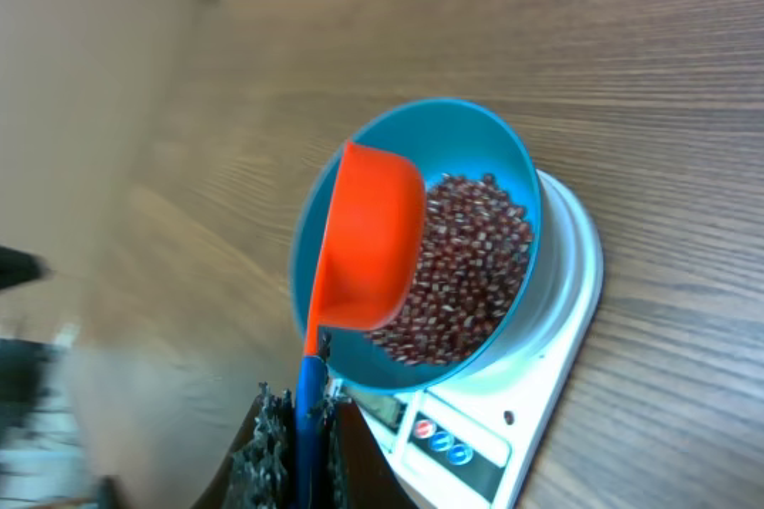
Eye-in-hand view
> How long is the red scoop, in centimeters? Number only.
5.7
> Tell me the distance between the white scale near x=575, y=304 and the red scoop near x=366, y=240. Give it in centimeters. Number only.
17.9
> Is it the white scale or the red scoop that's farther from the camera?
white scale
